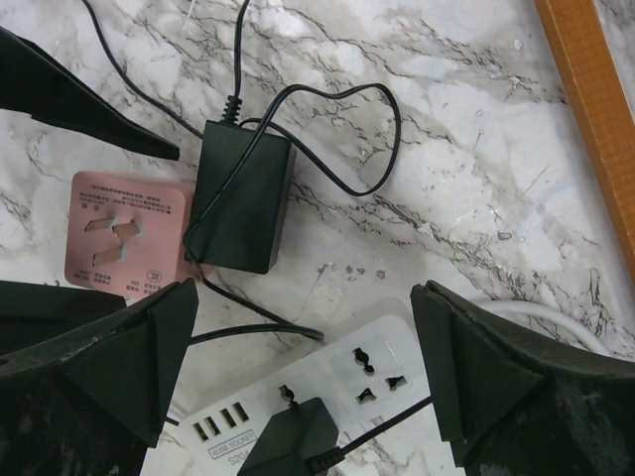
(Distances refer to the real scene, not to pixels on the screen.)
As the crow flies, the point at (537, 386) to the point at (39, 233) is 31.9 cm.
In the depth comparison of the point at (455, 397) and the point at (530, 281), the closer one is the point at (455, 397).
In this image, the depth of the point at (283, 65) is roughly 22.9 cm.
